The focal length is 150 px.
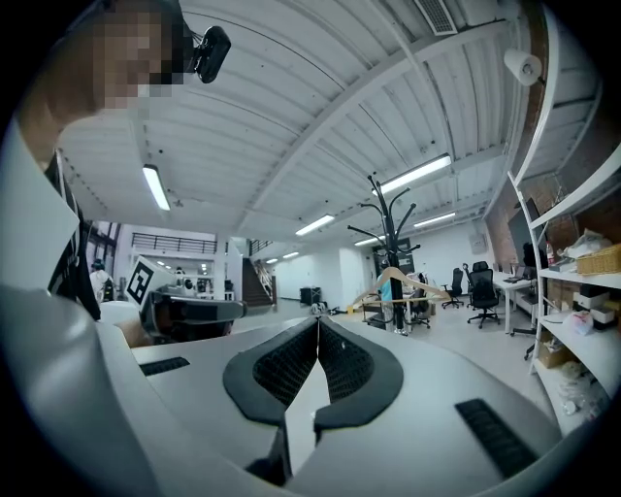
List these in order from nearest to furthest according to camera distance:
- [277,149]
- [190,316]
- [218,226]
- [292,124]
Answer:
[190,316]
[292,124]
[277,149]
[218,226]

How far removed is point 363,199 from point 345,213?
0.630 metres

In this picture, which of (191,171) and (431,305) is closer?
(191,171)

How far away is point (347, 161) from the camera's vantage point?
78.23 inches

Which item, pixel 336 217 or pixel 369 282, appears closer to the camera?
pixel 336 217

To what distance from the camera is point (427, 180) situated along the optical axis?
6.946ft

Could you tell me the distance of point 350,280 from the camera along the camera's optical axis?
16.599 feet

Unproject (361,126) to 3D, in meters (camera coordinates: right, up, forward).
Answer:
(0.539, 1.432, 1.399)

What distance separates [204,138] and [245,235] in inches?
122.20

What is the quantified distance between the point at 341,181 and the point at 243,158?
1645mm

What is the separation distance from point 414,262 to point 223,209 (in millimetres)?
6588

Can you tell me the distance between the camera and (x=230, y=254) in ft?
18.345

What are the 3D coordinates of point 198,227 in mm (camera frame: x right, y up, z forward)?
(-3349, 573, 3503)

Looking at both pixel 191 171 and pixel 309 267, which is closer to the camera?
pixel 191 171

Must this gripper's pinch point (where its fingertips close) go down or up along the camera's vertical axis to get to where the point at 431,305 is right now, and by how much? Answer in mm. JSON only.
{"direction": "down", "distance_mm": 1416}

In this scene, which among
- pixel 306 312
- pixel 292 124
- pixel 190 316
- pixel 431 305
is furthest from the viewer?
pixel 306 312

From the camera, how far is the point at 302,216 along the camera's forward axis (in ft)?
12.690

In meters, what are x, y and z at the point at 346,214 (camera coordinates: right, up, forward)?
(0.786, 0.853, 3.608)

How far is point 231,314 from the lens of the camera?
0.510 feet

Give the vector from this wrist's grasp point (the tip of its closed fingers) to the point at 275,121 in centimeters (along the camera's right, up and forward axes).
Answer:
(-44.6, 145.3, 119.3)

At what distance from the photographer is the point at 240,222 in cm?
356.5

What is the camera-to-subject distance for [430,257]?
15.329 ft

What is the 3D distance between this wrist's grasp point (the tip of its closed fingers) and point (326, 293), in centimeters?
542.1

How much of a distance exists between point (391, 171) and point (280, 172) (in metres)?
1.817

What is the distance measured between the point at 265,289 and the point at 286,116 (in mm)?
6078

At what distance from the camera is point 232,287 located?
540.8 centimetres

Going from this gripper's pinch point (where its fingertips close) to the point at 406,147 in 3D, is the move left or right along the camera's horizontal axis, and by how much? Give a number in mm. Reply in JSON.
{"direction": "right", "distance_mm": 1283}
